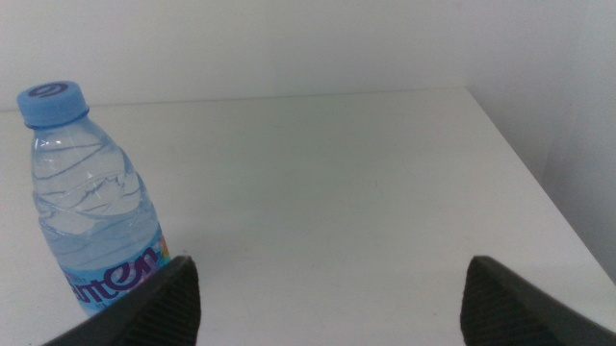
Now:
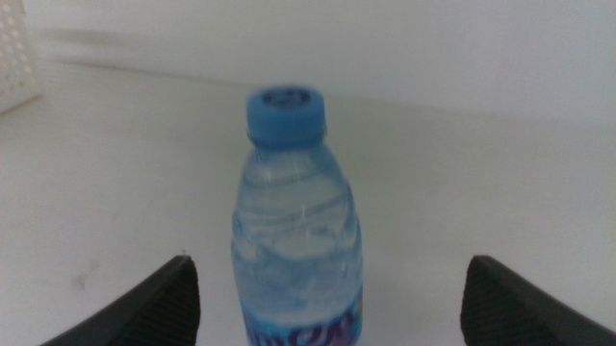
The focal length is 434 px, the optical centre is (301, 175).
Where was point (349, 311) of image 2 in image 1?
[150, 249]
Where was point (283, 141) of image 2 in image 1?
[52, 122]
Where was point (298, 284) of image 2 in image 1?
[99, 233]
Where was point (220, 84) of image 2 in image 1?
hidden
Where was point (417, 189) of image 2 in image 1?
[223, 163]
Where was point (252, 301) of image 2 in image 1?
[65, 259]
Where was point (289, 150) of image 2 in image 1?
[59, 128]
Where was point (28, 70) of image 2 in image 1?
out of view
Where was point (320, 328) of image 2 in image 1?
[127, 266]
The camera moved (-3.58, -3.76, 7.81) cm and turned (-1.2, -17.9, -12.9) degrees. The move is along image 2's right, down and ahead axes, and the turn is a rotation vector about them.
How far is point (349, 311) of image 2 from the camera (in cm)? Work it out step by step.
In image 1: (150, 249)
Lens distortion: small
Without the rotation = (150, 249) rotated by (1.2, 17.9, 12.9) degrees = (280, 217)
Parallax in y = 217 − 311 = -94 px
Pixels from centre = 217 − 175 = 42 px
Depth = (focal length × move down − pixels from centre × move ahead) / parallax = (434 × (-3.76) − 42 × 7.81) / (-94) = (-1631.84 − 328.02) / (-94) = -1959.86 / (-94) = 20.8 cm
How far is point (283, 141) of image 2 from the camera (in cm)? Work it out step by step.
In image 1: (52, 122)
Lens distortion: small
Without the rotation = (52, 122) rotated by (1.2, 17.9, 12.9) degrees = (224, 85)
Parallax in x = 224 − 283 = -59 px
Pixels from centre = 224 − 301 = -77 px
Depth = (focal length × move right − pixels from centre × move ahead) / parallax = (434 × (-3.58) − (-77) × 7.81) / (-59) = (-1553.72 − (-601.37)) / (-59) = -952.35 / (-59) = 16.1 cm
